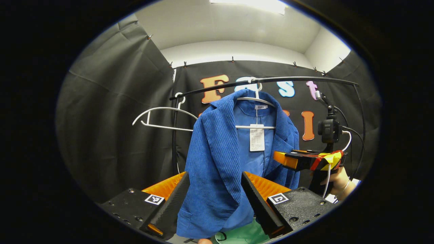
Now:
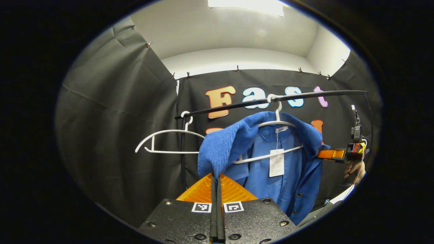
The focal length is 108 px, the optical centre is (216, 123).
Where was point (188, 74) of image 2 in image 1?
[185, 64]
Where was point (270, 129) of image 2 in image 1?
[249, 104]
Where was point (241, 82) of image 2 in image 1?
[235, 71]
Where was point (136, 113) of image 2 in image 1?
[135, 97]
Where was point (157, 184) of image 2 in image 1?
[150, 165]
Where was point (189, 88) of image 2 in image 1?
[185, 76]
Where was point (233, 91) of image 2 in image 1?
[226, 79]
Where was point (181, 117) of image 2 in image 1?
[175, 97]
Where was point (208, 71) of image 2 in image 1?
[204, 61]
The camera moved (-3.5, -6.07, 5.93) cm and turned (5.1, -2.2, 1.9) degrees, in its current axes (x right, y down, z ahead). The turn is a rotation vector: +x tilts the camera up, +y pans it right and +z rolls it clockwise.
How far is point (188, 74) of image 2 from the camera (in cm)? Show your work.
In image 1: (185, 64)
Lens distortion: too large to triangulate
Depth ~ 118.8 cm
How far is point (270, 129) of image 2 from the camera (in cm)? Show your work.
In image 1: (249, 104)
Lens distortion: too large to triangulate
Depth ~ 26.7 cm
